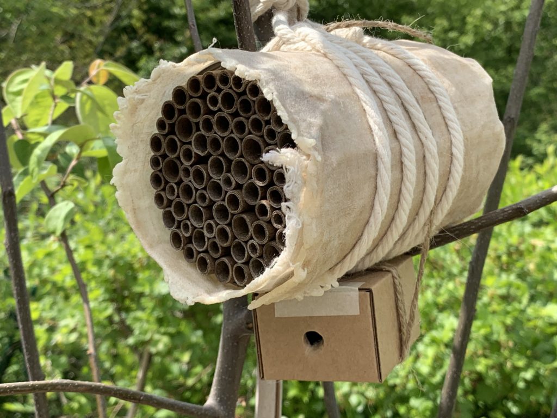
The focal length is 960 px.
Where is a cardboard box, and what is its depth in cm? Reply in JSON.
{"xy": [336, 331], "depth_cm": 49.8}
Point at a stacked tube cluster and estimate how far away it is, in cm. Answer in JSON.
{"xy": [220, 176], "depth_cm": 48.0}
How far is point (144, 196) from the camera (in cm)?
50.8
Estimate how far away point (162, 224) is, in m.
0.511
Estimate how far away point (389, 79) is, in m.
0.489
